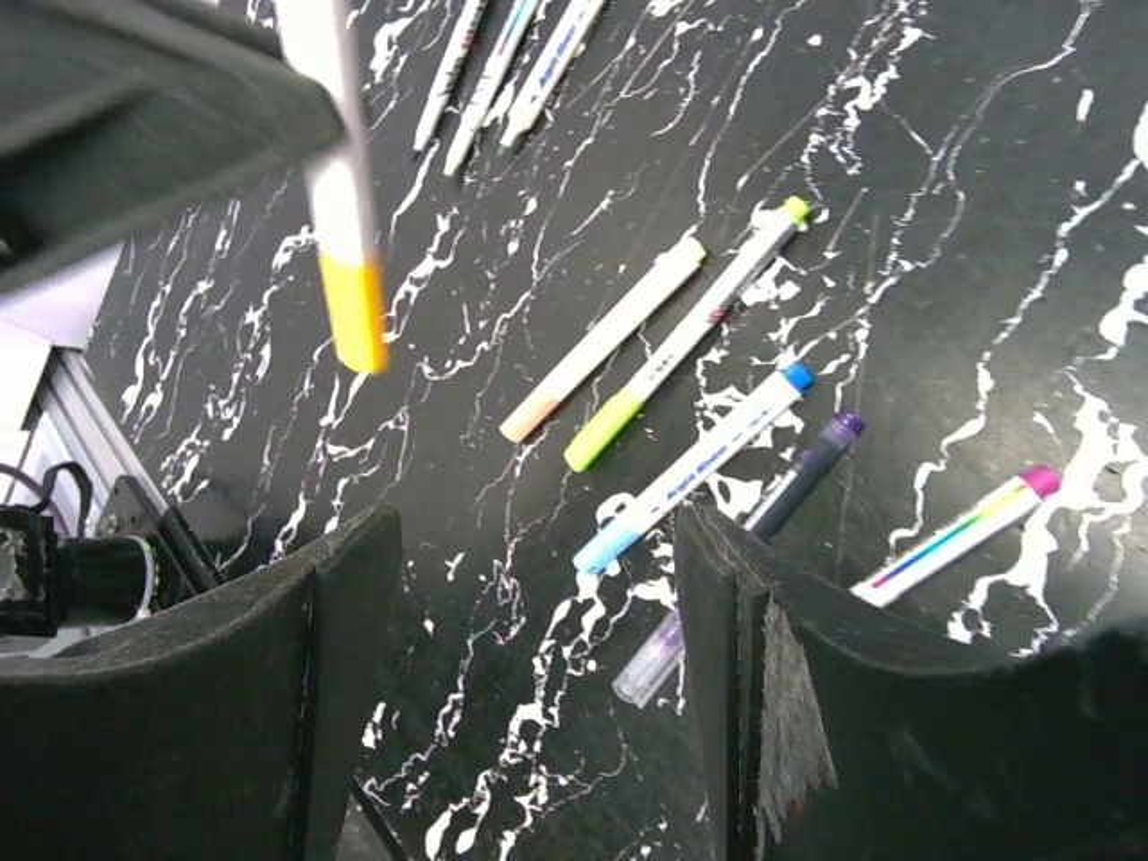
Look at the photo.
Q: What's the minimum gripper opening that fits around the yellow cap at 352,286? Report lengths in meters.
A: 0.014 m
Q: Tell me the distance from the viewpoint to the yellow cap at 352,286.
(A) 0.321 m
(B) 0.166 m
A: B
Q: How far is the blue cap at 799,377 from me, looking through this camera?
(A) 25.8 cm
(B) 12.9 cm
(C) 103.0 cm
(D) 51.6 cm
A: A
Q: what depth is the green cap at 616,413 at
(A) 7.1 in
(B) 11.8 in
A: B
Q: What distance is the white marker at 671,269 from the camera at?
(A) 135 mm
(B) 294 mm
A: B
